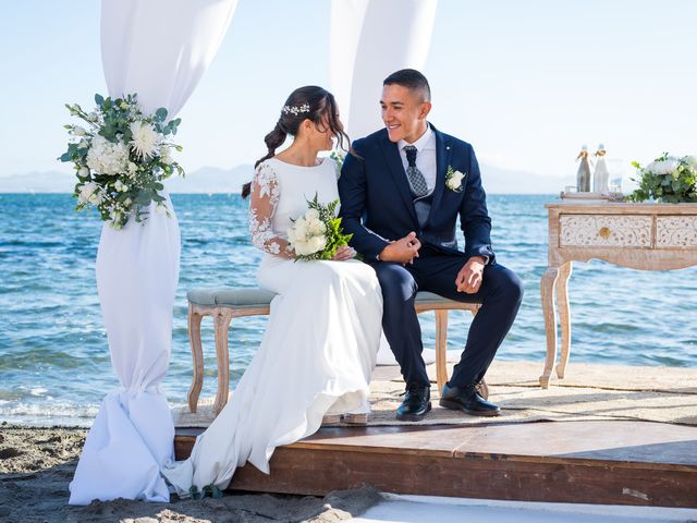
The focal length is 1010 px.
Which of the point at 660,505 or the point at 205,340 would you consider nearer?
the point at 660,505

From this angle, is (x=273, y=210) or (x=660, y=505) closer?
(x=660, y=505)

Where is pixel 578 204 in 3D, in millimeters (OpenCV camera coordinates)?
(1131, -281, 4934)

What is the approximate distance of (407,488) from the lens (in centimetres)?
352

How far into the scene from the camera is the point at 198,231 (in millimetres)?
26078

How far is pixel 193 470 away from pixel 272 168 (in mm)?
1273

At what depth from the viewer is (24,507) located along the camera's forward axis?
143 inches

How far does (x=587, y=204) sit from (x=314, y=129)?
1534 mm

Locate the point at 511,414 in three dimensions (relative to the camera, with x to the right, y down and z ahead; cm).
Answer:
(67, 63, 411)

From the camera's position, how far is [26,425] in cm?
536

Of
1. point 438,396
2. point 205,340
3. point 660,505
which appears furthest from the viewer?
point 205,340

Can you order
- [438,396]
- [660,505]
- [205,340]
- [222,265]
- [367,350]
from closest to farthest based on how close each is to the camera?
[660,505] < [367,350] < [438,396] < [205,340] < [222,265]

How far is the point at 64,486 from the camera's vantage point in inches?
156

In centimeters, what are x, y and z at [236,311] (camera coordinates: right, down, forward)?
(-47, 21, 424)

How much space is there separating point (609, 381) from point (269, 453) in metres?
2.20

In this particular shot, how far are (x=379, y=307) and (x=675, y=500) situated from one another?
4.24ft

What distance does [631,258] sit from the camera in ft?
16.1

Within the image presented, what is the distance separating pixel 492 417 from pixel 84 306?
847cm

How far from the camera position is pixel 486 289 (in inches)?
162

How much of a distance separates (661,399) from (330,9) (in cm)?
264

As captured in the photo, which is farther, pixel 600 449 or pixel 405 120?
pixel 405 120

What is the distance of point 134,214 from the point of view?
12.7 ft

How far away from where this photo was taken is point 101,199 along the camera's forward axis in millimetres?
3828
